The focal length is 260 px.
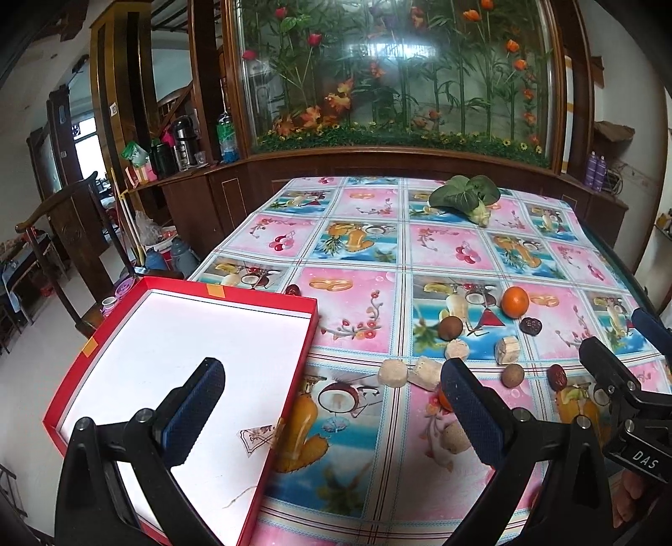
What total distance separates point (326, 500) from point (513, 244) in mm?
456

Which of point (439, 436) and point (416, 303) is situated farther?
point (416, 303)

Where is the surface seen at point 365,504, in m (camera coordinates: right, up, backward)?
(0.022, -0.152, -0.130)

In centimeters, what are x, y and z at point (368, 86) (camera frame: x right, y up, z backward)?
(17.8, 99.7, -101.4)

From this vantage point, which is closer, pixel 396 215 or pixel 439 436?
pixel 439 436

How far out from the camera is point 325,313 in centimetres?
28.7

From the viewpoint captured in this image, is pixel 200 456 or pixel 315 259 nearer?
pixel 200 456

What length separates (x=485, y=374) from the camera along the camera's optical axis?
0.201 metres

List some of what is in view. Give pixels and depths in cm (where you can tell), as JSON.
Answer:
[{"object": "red tray", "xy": [260, 295], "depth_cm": 27.0}, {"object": "wooden chair", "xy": [54, 235]}]

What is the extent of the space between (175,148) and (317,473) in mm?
1896

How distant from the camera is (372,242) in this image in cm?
39.8

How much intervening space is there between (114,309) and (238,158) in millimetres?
1329

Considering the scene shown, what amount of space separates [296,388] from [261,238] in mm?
295

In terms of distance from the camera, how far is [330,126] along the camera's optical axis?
3.873 feet

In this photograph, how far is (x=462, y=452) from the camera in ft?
0.492

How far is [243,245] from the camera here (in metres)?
0.408

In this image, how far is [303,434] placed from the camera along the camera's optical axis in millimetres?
179

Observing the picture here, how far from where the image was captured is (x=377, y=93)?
3.401 feet
